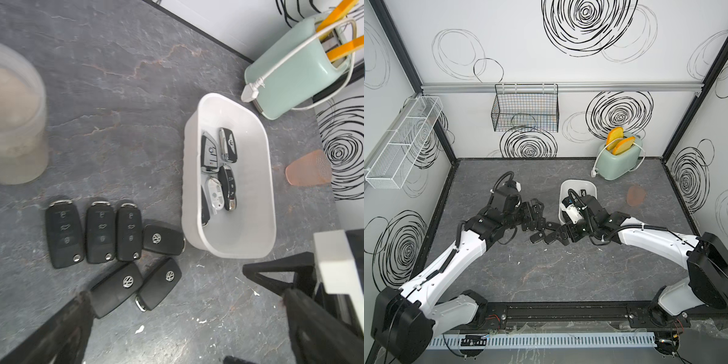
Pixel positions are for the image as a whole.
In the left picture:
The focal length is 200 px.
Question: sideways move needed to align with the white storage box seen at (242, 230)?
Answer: 0.104 m right

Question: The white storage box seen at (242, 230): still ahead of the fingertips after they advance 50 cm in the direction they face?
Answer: No

